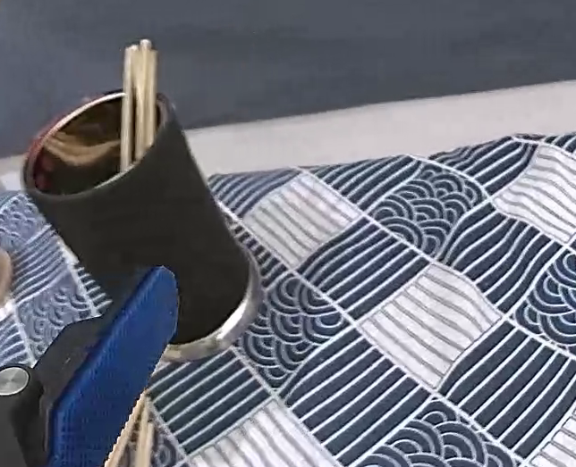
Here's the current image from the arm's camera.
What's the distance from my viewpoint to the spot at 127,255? 12.6 inches
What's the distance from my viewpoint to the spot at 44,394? 3.2 inches
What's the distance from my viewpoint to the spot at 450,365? 13.1 inches
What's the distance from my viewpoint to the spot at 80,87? 21.4 inches
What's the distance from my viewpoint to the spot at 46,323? 17.7 inches
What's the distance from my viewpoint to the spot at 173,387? 14.9 inches
